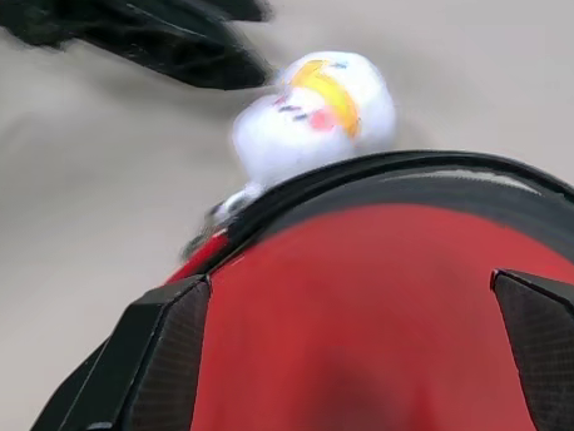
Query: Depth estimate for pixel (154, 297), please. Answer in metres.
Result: 0.084 metres
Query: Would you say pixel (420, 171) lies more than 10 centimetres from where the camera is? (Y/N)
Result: Y
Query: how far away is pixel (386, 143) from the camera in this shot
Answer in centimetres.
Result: 20.4 centimetres
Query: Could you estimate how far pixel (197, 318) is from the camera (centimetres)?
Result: 9.3 centimetres
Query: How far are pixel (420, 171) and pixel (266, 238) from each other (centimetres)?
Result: 6.2 centimetres
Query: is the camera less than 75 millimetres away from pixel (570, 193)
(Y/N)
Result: N
